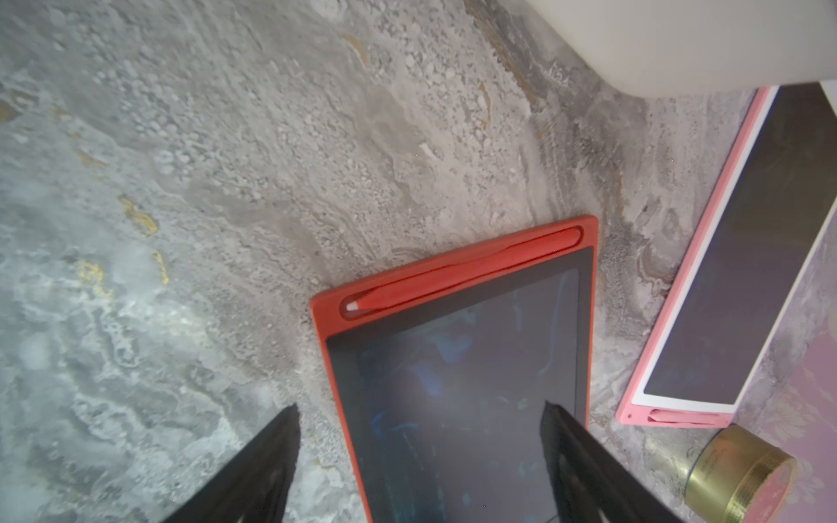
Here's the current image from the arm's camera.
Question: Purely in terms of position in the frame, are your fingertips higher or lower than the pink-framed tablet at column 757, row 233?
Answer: The fingertips are lower in the frame.

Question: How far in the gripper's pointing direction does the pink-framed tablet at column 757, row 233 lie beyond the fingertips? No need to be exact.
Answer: The along-axis distance from the fingertips to the pink-framed tablet at column 757, row 233 works out to 14 cm.

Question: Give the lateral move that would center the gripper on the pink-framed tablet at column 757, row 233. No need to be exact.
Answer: The left-right offset of the pink-framed tablet at column 757, row 233 with respect to the end effector is 25 cm to the right.

